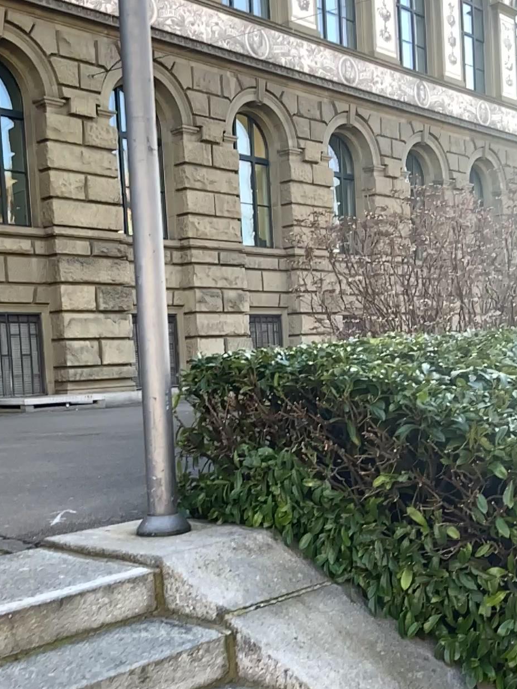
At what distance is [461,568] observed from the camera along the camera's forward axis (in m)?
2.79

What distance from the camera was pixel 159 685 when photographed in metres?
2.46

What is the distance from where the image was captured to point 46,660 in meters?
2.46

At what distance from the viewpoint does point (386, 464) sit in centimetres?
305

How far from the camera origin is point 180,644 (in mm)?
2573

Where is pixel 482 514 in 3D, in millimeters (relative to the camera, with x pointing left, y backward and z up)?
(-711, -2784, -540)

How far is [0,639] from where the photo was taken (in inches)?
98.6

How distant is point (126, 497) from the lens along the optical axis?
426cm

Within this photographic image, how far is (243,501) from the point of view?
3.47 meters

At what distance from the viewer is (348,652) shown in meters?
2.68

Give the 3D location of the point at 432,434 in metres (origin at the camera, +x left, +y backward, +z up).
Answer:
(-0.58, -2.92, -0.30)

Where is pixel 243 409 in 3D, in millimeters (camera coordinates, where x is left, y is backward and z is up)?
(59, -3563, -263)
